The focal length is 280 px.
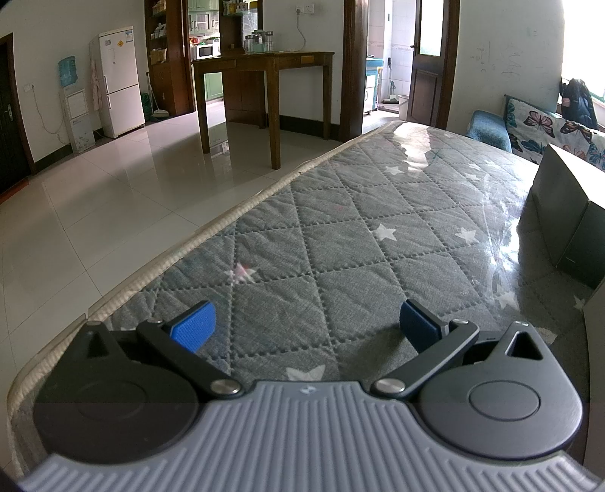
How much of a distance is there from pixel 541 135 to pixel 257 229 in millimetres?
1779

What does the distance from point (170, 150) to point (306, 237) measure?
8.173 ft

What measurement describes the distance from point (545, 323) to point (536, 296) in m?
0.026

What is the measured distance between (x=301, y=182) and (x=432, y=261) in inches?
6.05

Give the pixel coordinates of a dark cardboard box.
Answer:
(563, 216)

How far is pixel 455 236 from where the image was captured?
216 millimetres

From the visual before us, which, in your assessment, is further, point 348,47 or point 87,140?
point 87,140

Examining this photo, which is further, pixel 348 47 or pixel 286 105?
pixel 286 105

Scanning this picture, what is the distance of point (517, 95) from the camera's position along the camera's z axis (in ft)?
4.266

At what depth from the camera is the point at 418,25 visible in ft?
6.512

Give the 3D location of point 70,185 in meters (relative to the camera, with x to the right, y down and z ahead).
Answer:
(-2.127, -0.469, 1.822)

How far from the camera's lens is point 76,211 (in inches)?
57.98

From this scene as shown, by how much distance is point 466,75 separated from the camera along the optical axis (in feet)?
4.780

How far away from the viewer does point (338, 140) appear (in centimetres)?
231.9

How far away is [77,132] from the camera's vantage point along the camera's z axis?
2.418m

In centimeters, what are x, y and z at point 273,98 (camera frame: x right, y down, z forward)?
(-21.0, -81.3, 150.3)

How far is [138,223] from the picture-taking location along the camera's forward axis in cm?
134.7

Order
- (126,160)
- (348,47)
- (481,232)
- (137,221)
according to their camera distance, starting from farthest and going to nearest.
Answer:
(126,160) → (348,47) → (137,221) → (481,232)
